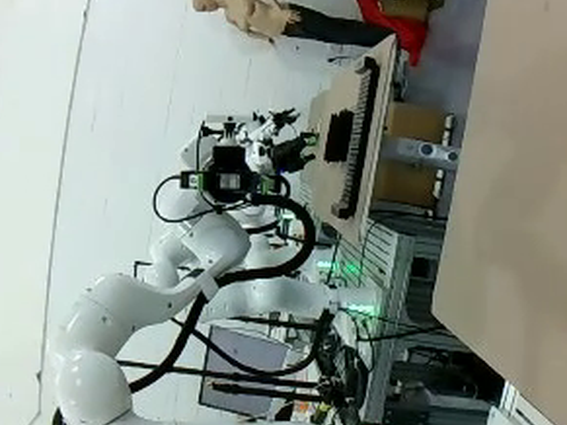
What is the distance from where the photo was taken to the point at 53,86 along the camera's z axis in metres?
5.028

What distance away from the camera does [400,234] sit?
216.6 cm

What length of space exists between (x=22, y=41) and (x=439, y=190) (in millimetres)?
3309

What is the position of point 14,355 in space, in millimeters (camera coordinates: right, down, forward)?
(-2165, 1117, 5279)

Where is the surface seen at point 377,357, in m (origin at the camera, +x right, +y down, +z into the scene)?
(0.286, 0.442, 2.102)

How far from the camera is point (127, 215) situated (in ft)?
17.031

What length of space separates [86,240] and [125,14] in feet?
5.635

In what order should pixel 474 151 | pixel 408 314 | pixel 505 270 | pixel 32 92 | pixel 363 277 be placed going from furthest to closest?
pixel 32 92
pixel 363 277
pixel 408 314
pixel 474 151
pixel 505 270

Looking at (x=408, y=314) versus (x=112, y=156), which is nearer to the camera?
(x=408, y=314)

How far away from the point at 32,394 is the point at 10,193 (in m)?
1.628

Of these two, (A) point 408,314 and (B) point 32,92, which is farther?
(B) point 32,92

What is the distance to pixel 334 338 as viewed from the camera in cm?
239.1

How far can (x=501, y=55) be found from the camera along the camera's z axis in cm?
104.6

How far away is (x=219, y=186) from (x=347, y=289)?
4.412ft

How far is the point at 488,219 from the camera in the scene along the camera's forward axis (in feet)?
3.294

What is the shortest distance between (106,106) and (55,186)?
2.337ft

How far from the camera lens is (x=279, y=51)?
512.1 centimetres

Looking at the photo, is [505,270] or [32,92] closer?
[505,270]

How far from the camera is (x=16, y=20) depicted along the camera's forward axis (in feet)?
16.216

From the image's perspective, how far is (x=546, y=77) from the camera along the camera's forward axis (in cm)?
87.1

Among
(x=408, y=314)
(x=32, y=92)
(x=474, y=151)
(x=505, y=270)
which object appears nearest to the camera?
(x=505, y=270)

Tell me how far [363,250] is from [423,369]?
19.20 inches

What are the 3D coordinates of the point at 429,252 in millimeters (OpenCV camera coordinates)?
(459, 123, 2176)
